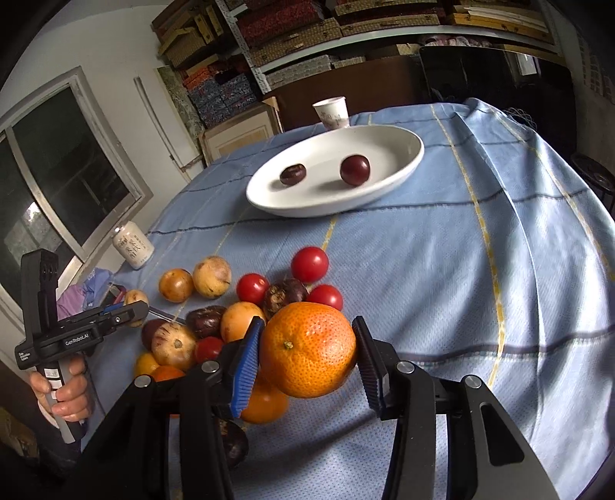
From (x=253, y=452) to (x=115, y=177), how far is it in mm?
1628

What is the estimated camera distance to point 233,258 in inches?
11.04

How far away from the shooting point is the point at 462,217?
0.637ft

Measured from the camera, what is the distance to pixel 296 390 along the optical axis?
0.293 feet

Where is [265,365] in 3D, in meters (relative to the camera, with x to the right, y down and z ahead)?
(-0.019, 0.045, 0.096)

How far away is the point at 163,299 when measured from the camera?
0.926 ft

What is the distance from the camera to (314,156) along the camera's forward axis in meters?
0.391

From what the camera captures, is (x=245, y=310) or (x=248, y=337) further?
(x=245, y=310)

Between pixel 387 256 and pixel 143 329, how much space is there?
252 mm

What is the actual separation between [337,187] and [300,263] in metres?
0.147

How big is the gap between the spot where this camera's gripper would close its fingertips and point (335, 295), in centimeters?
4.5

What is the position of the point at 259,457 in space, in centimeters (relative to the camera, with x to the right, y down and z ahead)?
(-3.2, 12.7, 11.4)

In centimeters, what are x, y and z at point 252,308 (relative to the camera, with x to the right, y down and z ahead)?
(-4.5, 3.7, 18.3)

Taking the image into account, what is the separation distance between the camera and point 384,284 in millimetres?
182

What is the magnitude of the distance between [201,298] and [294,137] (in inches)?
20.02

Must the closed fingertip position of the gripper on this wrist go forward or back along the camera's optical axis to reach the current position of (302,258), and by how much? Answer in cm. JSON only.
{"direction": "forward", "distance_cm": 6.7}

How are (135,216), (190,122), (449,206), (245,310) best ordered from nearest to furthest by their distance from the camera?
(245,310)
(449,206)
(135,216)
(190,122)

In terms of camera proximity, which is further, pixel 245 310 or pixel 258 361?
pixel 245 310

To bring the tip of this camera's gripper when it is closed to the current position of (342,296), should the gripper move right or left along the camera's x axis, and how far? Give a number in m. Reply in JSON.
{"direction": "right", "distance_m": 0.024}

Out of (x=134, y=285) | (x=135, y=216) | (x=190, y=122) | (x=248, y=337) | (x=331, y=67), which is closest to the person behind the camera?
(x=248, y=337)

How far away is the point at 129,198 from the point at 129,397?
1606mm

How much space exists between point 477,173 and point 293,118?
1.284 meters

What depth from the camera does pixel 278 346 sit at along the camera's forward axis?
94 millimetres

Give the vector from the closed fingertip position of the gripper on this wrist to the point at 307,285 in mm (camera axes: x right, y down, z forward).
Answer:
(-2, -17, 77)

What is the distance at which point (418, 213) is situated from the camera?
0.727ft

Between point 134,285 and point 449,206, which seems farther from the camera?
point 134,285

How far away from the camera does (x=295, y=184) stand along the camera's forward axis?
1.113 feet
